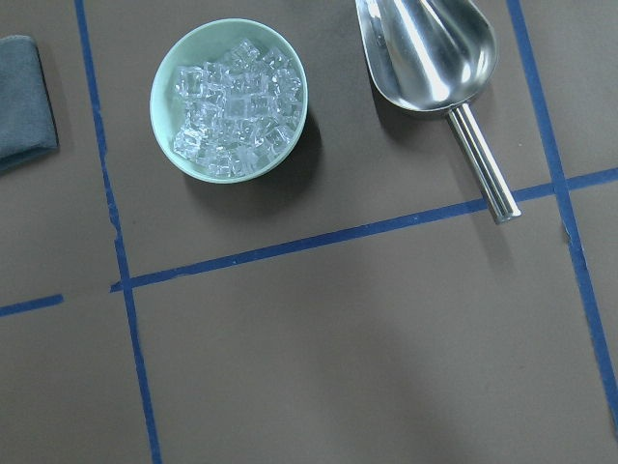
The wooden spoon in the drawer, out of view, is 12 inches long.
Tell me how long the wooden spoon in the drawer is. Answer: The wooden spoon in the drawer is 12 inches long.
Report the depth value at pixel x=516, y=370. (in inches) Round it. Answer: 14 in
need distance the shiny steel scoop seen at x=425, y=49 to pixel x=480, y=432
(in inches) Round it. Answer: 13 in
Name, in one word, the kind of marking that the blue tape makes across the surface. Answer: Lines
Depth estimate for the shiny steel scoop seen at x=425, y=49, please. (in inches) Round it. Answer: 14 in
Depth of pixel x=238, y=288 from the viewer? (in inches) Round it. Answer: 16 in
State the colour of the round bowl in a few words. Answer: Pale mint green
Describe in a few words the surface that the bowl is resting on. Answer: A flat, plain grey-brown surface
